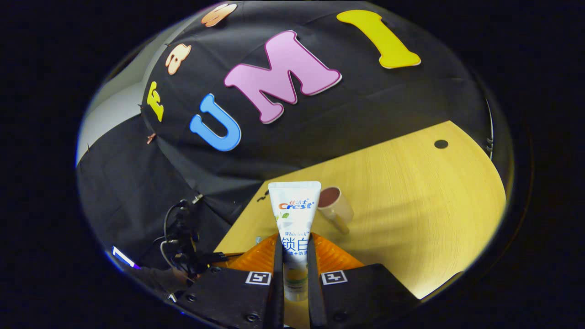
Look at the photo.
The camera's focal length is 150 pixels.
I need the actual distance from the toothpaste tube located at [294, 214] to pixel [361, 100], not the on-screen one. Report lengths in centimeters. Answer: 46.7 cm
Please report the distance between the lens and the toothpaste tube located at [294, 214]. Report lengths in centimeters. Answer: 11.3 cm
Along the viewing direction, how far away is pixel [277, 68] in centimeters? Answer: 37.8 cm
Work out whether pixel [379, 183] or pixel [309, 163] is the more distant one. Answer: pixel [309, 163]
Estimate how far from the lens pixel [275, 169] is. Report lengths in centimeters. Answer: 80.9 cm
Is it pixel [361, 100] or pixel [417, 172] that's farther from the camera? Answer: pixel [361, 100]
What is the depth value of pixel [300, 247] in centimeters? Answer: 11.2 cm
